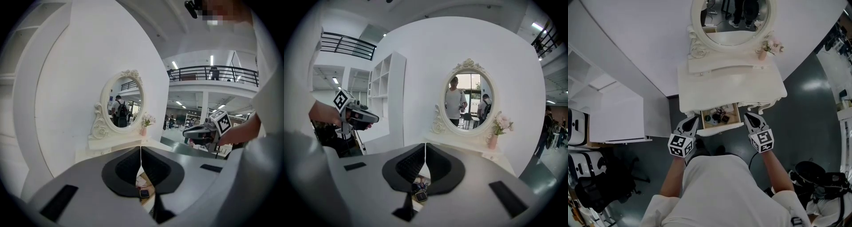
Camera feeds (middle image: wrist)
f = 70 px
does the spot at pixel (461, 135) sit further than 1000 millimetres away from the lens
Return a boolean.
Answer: false
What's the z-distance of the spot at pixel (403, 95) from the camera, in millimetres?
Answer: Estimated at 970 millimetres.
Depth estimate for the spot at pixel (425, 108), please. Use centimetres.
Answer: That's 79.5 centimetres.
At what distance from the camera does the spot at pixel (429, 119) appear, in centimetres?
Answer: Depth: 77.7 centimetres.
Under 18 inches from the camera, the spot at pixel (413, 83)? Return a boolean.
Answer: false
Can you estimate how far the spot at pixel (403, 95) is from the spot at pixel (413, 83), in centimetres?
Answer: My estimate is 25.2 centimetres.
